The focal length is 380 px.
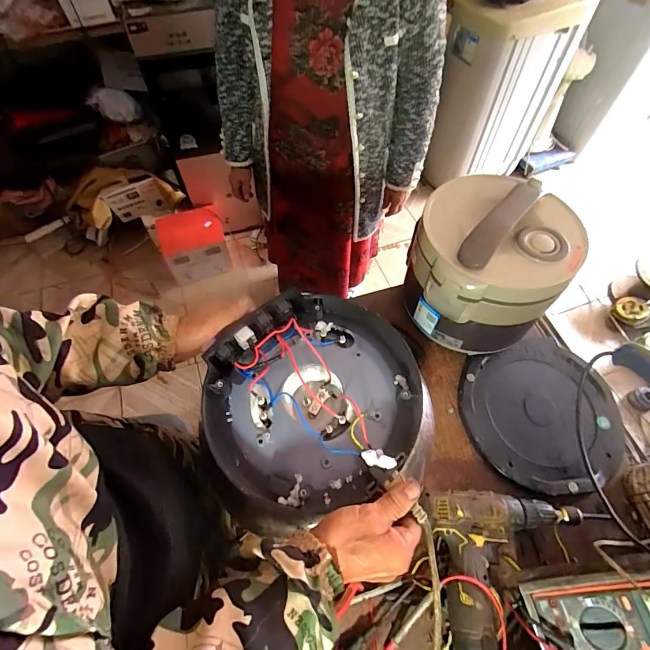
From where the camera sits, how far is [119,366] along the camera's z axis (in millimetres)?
426

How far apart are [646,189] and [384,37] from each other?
224.6 centimetres

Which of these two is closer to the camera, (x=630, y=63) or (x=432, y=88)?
(x=432, y=88)

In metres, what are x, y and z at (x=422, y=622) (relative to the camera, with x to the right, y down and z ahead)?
(0.124, 0.379, 0.509)

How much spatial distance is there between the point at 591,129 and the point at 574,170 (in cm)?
23.1

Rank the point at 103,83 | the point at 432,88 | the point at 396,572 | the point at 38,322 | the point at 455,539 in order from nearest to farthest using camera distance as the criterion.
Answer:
the point at 396,572, the point at 38,322, the point at 455,539, the point at 432,88, the point at 103,83

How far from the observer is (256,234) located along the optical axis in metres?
1.74

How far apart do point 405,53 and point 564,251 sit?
0.49 m

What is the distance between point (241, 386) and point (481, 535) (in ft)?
1.22

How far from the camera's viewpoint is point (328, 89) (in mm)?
702

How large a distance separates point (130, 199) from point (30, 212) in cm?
54.4

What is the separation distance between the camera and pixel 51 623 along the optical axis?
213mm

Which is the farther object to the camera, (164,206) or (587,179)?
(587,179)

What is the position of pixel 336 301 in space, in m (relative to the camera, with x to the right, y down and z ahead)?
(0.015, -0.033, 0.501)

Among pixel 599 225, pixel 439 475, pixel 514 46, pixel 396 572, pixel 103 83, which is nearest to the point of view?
pixel 396 572

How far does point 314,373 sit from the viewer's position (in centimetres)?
48.6

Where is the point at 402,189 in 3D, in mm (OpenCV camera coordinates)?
(202, -357, 972)

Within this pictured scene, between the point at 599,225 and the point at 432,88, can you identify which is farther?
the point at 599,225

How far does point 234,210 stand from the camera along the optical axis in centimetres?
159.6

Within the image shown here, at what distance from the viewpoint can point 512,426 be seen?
23.96 inches

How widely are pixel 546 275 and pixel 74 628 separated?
563 millimetres

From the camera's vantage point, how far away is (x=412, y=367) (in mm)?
475

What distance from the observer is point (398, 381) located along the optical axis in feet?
1.56
